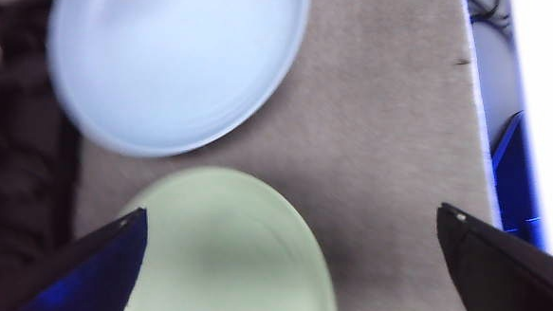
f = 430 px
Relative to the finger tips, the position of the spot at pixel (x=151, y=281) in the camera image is lower.
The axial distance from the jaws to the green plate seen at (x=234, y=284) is 14.9 cm.
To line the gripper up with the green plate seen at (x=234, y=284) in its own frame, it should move 4.4 cm to the left and 14.8 cm down.
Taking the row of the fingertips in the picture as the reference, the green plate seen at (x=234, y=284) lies below it.
